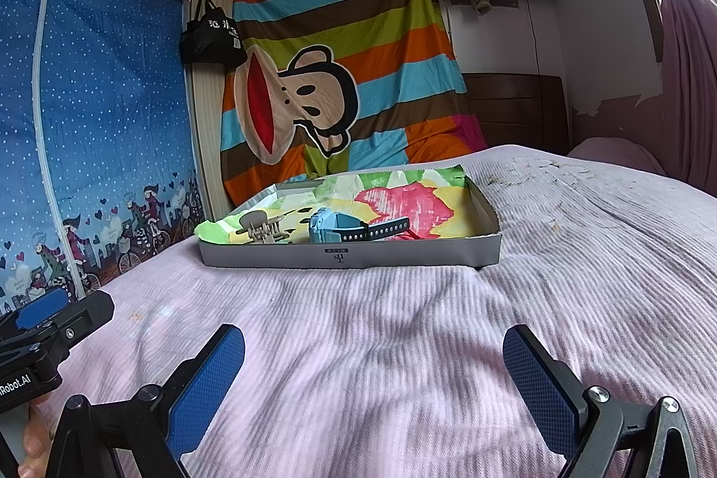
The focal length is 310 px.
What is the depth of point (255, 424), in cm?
15.1
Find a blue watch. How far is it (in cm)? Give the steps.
Pixel: (328, 226)
Edge pixels: (308, 225), (409, 225)
Span in the image = 409 - 308 = 101 px
Physical span: about 11.1 cm
Distance from the camera = focal length * physical span / span in the image = 310 * 11.1 / 101 = 34.1 cm
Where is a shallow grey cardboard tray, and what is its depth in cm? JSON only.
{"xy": [472, 251], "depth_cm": 28.1}
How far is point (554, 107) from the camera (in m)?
1.433
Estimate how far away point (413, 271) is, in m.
0.276
